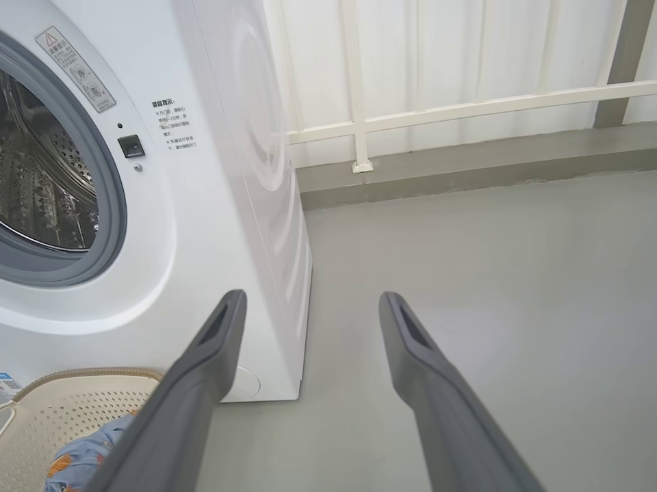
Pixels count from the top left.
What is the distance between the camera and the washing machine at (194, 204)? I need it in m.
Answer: 0.339
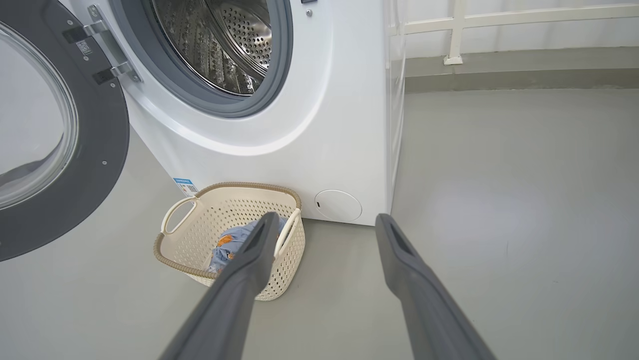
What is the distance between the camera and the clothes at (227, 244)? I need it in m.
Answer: 0.475
